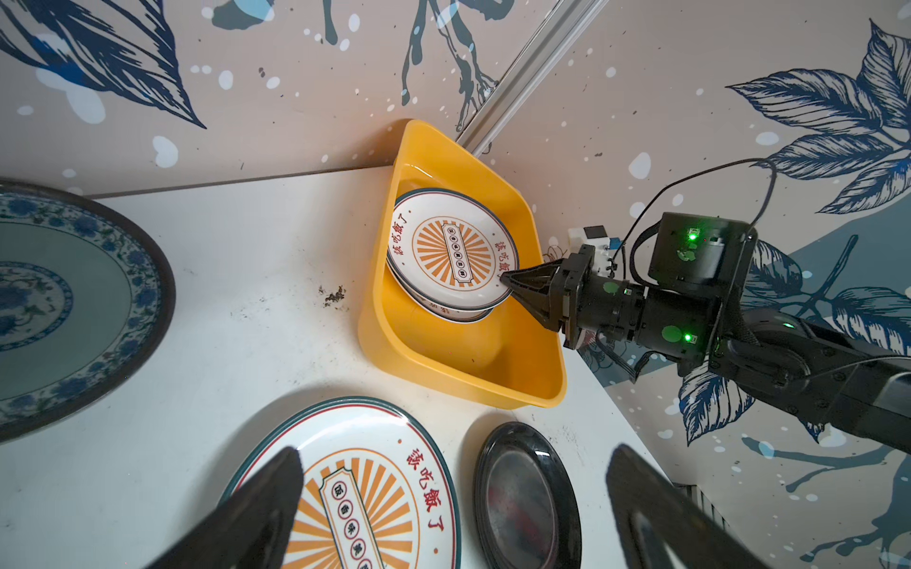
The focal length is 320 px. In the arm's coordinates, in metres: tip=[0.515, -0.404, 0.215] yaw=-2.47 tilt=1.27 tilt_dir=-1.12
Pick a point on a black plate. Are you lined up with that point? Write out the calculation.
Black plate: pixel (522, 497)
Where the gripper would land, going straight down: (277, 533)
Error right in the picture ≈ 0.227 m
Error up in the picture ≈ 0.040 m
Picture right, in the arm's axes = (cos(yaw), sin(yaw)) = (cos(-2.47), sin(-2.47)) = (-0.783, -0.622)
Picture up, in the arm's axes = (-sin(yaw), cos(yaw)) = (0.622, -0.783)
Move = error right · picture right + error up · picture up = 0.227 · (-0.783, -0.622) + 0.040 · (0.622, -0.783) = (-0.153, -0.173) m
Goal = tip + move = (0.515, -0.404) + (-0.153, -0.173) = (0.362, -0.577) m
Length of the move = √((-0.153)² + (-0.173)²) = 0.231 m
Lined up (within 0.02 m)? 0.231 ≥ 0.02, so no
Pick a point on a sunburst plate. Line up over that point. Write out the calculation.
Sunburst plate: pixel (453, 252)
Where the gripper would land, going straight down: (277, 533)
Error right in the picture ≈ 0.114 m
Error up in the picture ≈ 0.285 m
Picture right, in the arm's axes = (cos(yaw), sin(yaw)) = (cos(-2.47), sin(-2.47)) = (-0.783, -0.622)
Picture up, in the arm's axes = (-sin(yaw), cos(yaw)) = (0.622, -0.783)
Move = error right · picture right + error up · picture up = 0.114 · (-0.783, -0.622) + 0.285 · (0.622, -0.783) = (0.088, -0.294) m
Goal = tip + move = (0.515, -0.404) + (0.088, -0.294) = (0.603, -0.698) m
Length of the move = √(0.088² + (-0.294)²) = 0.307 m
Lined up to begin with (within 0.02 m)? 0.307 ≥ 0.02, so no
